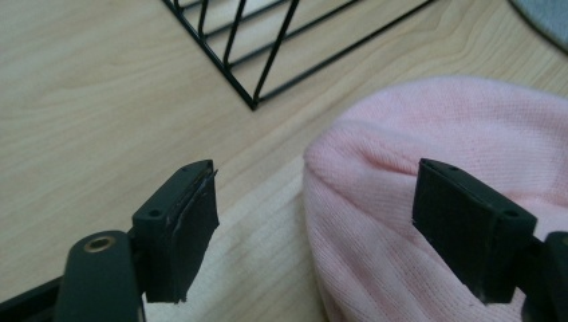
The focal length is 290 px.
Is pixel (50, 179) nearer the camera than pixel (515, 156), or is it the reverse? Pixel (515, 156)
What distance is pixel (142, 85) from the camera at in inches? 6.9 inches
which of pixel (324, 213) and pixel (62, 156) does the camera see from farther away Pixel (62, 156)
